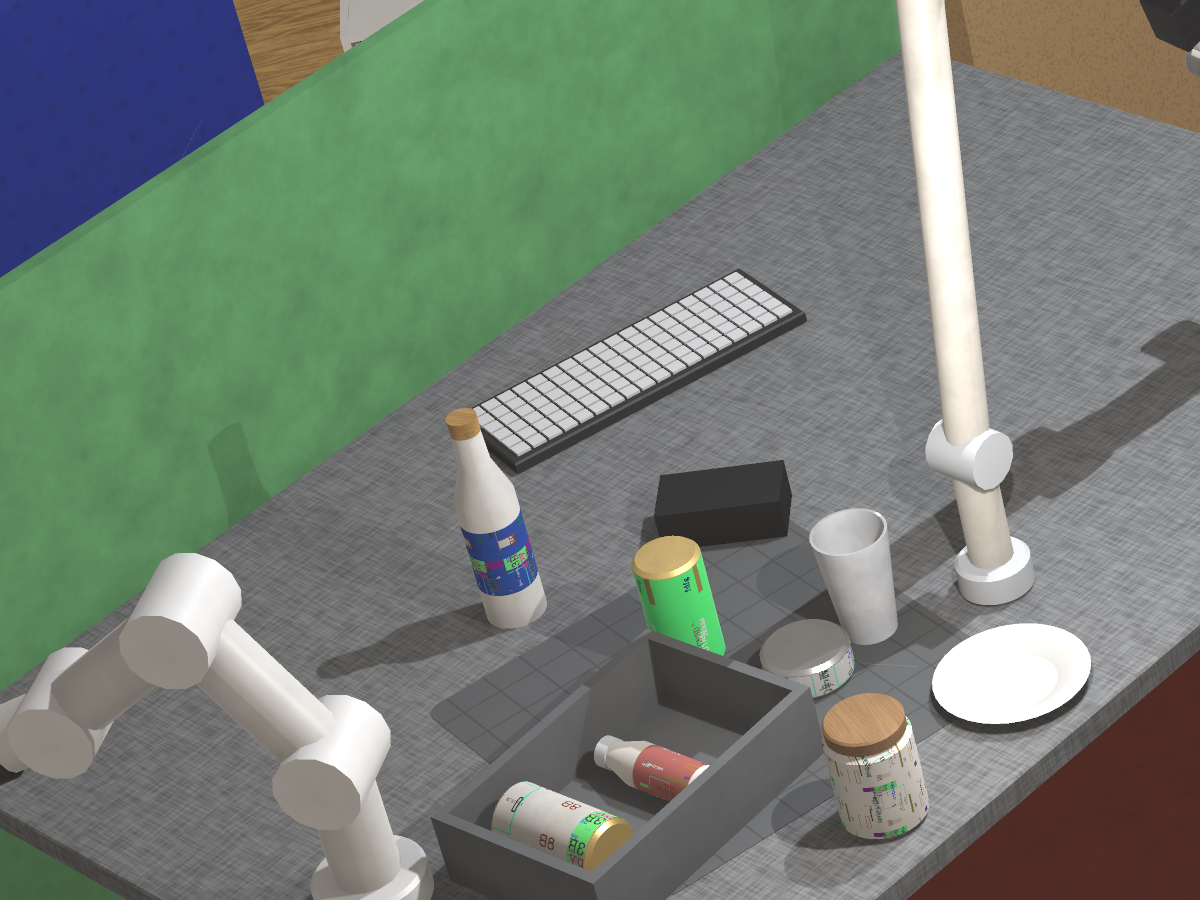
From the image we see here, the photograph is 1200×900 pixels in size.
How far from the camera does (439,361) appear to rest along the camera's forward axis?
15.580ft

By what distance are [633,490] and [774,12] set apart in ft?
2.32

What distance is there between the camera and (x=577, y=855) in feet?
12.98

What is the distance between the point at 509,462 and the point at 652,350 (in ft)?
0.70

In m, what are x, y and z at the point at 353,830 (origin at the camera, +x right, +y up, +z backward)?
(-0.218, -0.336, -3.972)

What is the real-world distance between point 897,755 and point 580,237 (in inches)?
42.77

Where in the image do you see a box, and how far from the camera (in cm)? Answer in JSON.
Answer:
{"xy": [725, 504], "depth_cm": 436.6}

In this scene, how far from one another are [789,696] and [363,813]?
1.307ft

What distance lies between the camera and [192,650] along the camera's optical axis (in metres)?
3.87

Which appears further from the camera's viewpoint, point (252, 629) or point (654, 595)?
point (252, 629)

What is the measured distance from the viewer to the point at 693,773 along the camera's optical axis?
4027mm

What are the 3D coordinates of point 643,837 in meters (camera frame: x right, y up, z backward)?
(0.038, -0.338, -3.921)

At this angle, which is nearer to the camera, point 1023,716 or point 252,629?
point 1023,716

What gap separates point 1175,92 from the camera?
5.84 meters

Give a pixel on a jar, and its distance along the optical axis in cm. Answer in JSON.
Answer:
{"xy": [874, 766], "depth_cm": 391.2}

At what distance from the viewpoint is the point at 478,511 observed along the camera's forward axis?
14.034 feet

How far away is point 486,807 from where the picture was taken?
13.283ft

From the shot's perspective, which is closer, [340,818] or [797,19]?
[340,818]

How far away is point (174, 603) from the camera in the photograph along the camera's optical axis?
3870 millimetres
